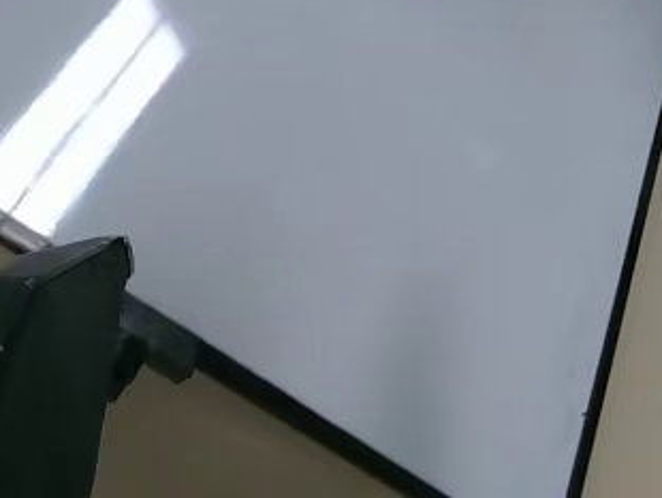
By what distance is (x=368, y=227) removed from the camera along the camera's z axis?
0.204 meters

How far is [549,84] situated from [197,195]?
12.4 centimetres

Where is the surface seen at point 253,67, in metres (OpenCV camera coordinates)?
(-0.019, -0.044, 0.202)

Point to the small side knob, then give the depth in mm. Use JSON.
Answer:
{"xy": [161, 351], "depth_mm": 167}

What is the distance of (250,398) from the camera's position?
17.8cm

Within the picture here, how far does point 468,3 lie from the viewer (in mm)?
246

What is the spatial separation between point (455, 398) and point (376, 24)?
0.332ft

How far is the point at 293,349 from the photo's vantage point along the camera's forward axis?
0.185 m

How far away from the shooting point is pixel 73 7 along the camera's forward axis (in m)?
0.183

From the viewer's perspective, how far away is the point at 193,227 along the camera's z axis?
0.181m

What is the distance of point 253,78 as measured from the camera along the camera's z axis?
20.1cm

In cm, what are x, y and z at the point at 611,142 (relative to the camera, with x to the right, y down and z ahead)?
(8.7, -3.3, 25.7)

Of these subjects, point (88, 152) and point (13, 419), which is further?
point (88, 152)

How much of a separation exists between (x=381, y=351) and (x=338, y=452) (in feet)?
0.083

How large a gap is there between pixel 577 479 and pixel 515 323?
41 mm

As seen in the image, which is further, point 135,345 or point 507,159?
point 507,159

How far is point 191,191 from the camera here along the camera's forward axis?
18.4cm

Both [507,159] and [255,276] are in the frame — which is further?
[507,159]
